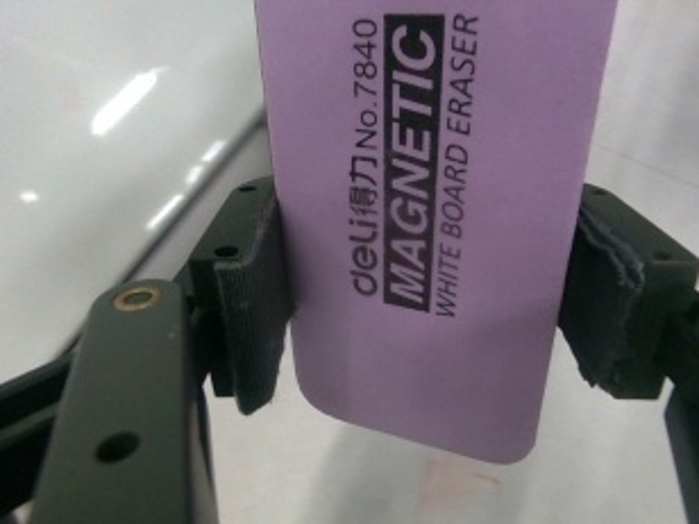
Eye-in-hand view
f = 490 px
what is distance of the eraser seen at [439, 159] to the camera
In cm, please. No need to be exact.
Looks like 8cm.
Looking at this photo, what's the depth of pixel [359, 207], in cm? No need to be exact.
Somewhere near 9cm.
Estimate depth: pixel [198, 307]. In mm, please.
84mm from the camera.
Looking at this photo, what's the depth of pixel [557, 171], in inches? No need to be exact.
3in or so.
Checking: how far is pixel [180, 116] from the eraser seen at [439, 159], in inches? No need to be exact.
approx 7in
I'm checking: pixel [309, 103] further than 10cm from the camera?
No.
